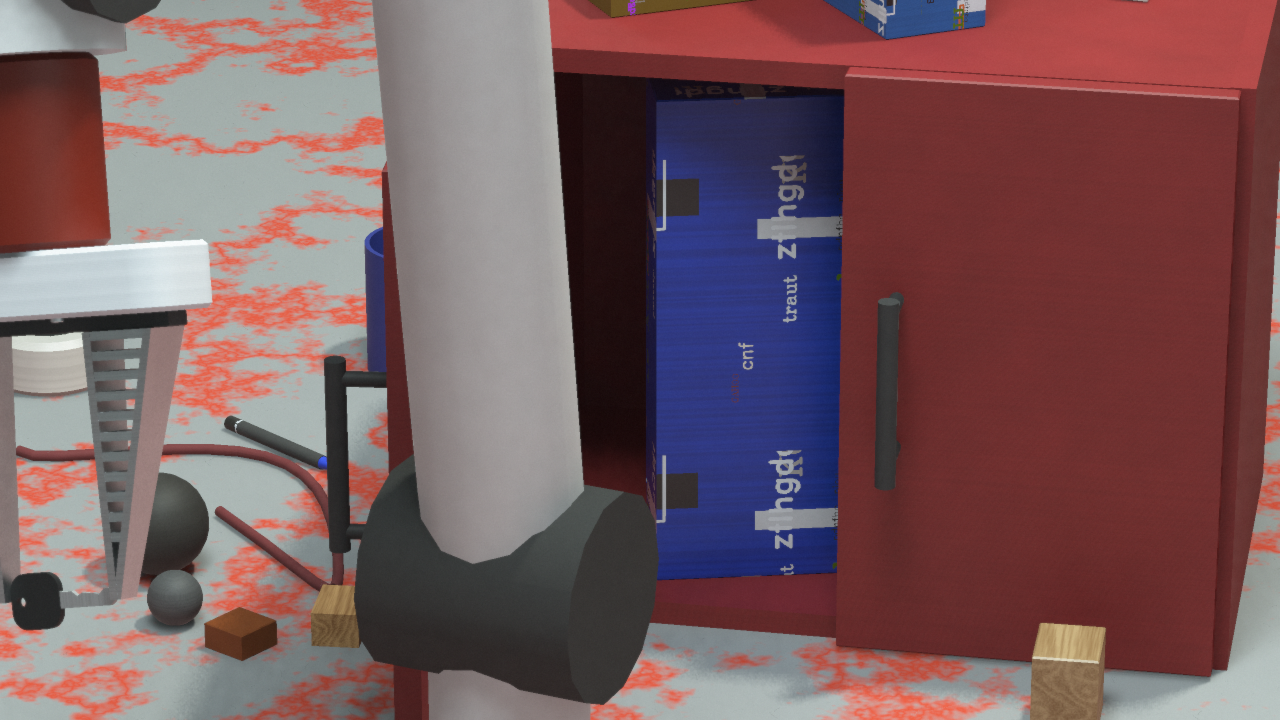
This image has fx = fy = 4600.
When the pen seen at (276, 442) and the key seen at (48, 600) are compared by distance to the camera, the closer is the key.
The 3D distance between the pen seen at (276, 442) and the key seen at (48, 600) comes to ninety-four centimetres.
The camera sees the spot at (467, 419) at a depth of two hundred seven centimetres.
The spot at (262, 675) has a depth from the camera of two hundred forty-three centimetres.
